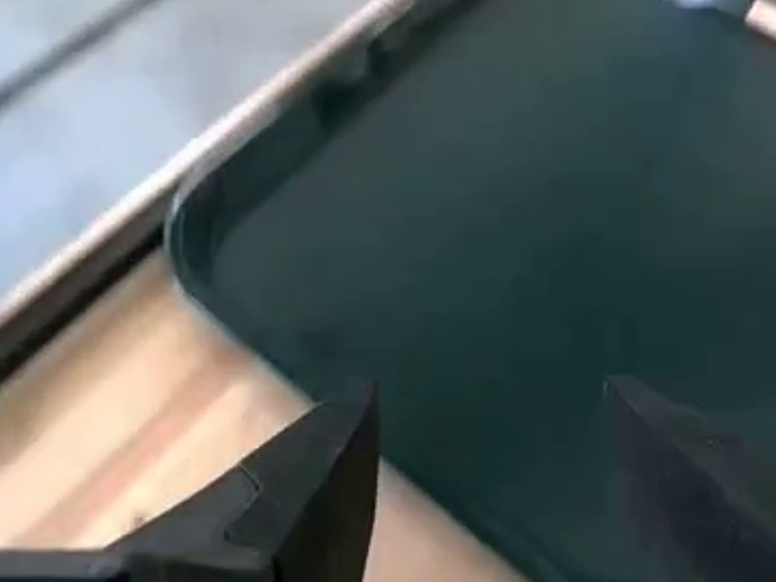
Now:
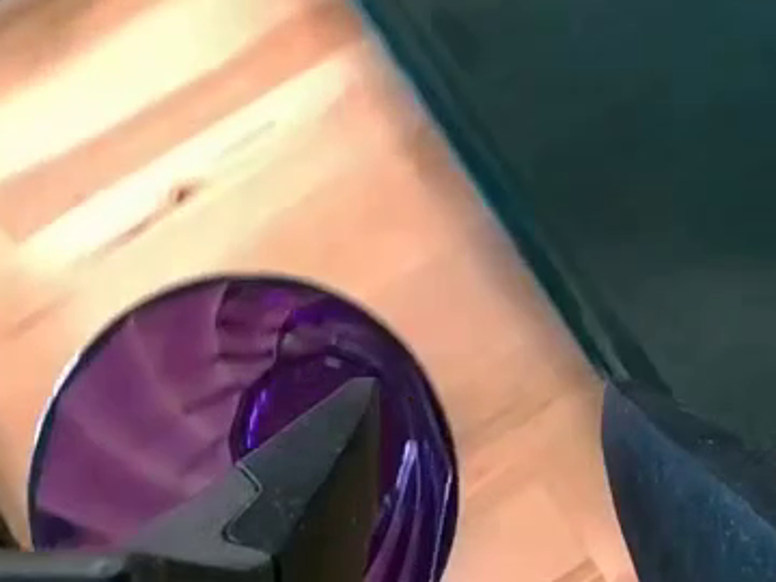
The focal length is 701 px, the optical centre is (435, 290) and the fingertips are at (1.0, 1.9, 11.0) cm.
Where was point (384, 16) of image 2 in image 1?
[262, 345]
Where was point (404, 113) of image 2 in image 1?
[295, 407]
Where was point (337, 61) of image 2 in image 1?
[237, 387]
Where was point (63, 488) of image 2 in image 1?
out of view
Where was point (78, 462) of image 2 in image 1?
out of view
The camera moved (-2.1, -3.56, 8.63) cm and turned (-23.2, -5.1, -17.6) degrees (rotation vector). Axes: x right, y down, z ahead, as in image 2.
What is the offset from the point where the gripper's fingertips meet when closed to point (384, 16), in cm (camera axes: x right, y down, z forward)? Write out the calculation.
In image 1: (262, 345)
Lens distortion: small
Corrected for the turn = (262, 345) rotated by (23.2, 5.1, 17.6) degrees = (354, 9)
Disparity in x = 354 - 384 = -30 px
Pixels from centre = 354 - 435 = -81 px
Depth = (focal length * move right - pixels from centre * move ahead) / disparity = (701 * (-2.1) - (-81) * 8.63) / (-30) = (-1472.1 - (-699.03)) / (-30) = -773.07 / (-30) = 25.8 cm
Right of the camera = (x - centre x) * depth / focal length = (384 - 435) * 25.8 / 701 = -1.9 cm
Down from the camera = (y - centre y) * depth / focal length = (16 - 290) * 25.8 / 701 = -10.1 cm
Offset = (right, down, depth) - fingertips = (-1.9, -10.1, 25.8) - (1.0, 1.9, 11.0) = (-2.9, -12.0, 14.8) cm
If I closed now, would that point be between the fingertips? no
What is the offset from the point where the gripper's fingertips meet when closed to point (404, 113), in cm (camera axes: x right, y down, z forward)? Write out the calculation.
In image 1: (295, 407)
Lens distortion: small
Corrected for the turn = (295, 407) rotated by (23.2, 5.1, 17.6) degrees = (371, 84)
Disparity in x = 371 - 404 = -33 px
Pixels from centre = 371 - 435 = -64 px
Depth = (focal length * move right - pixels from centre * move ahead) / disparity = (701 * (-2.1) - (-64) * 8.63) / (-33) = (-1472.1 - (-552.32)) / (-33) = -919.78 / (-33) = 27.9 cm
Right of the camera = (x - centre x) * depth / focal length = (404 - 435) * 27.9 / 701 = -1.2 cm
Down from the camera = (y - centre y) * depth / focal length = (113 - 290) * 27.9 / 701 = -7.0 cm
Offset = (right, down, depth) - fingertips = (-1.2, -7.0, 27.9) - (1.0, 1.9, 11.0) = (-2.2, -8.9, 16.9) cm
If I closed now, would that point be between the fingertips? no
